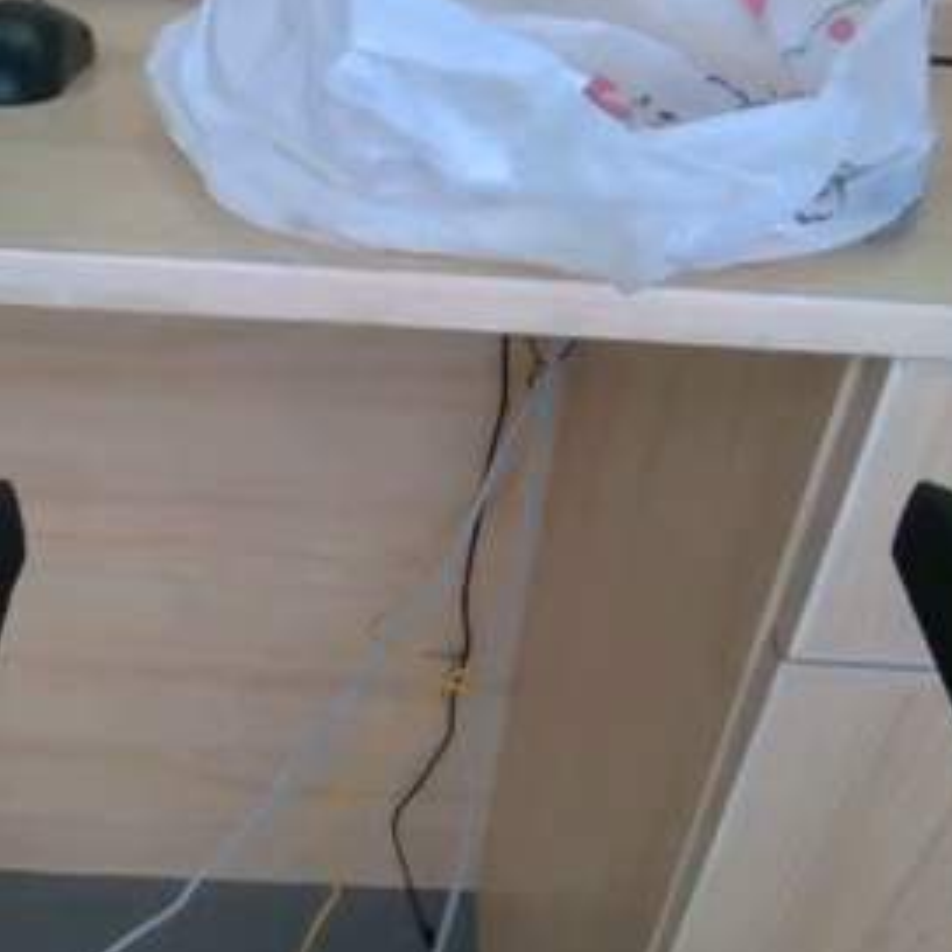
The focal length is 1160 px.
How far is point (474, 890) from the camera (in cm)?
127.5
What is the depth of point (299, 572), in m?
1.03
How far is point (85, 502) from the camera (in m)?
1.00
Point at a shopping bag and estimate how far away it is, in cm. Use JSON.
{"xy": [561, 71], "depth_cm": 26.6}
